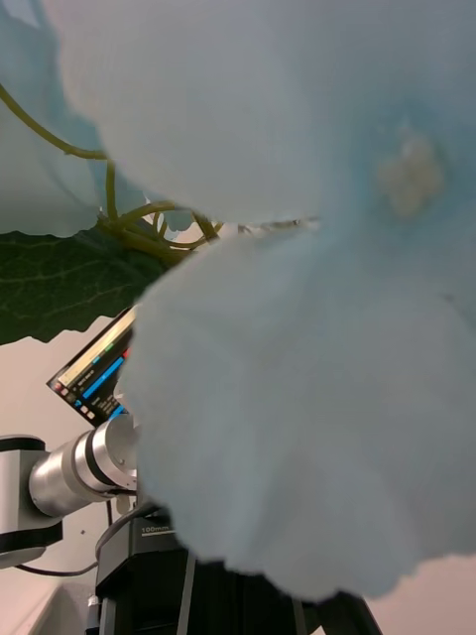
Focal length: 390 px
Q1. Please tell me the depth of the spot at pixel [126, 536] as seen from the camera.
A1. 0.18 meters

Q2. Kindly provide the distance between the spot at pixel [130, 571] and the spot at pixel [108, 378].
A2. 1.71 meters

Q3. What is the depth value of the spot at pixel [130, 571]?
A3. 0.18 meters

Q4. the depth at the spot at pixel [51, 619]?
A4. 2.35 meters

